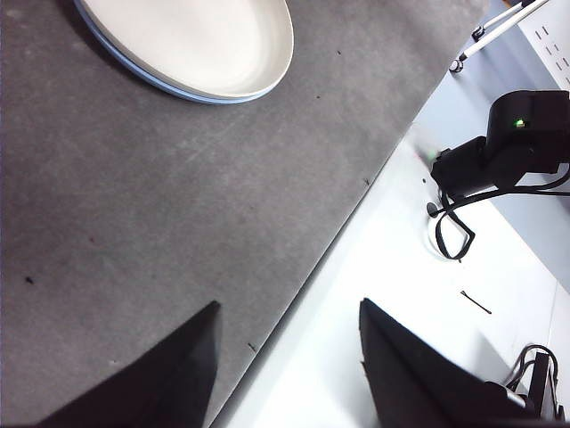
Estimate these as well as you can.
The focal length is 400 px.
What's the camera depth reading for the surface at (140, 33)? Measure in cm.
Around 33.3cm.
Depth of the surface at (23, 272) from the viewer? Measure in cm.
Around 24.5cm.
Depth estimate for the surface at (514, 348), please. Measure in cm.
Around 50.4cm.
Find the depth of the surface at (358, 306). Measure in cm.
Around 38.5cm.
the depth at the surface at (473, 329)? Measure in cm.
Around 47.0cm.
Quick one: depth of the surface at (74, 223)? Measure in cm.
Around 26.9cm.
The surface at (335, 21) — depth? Measure in cm.
Around 49.2cm.
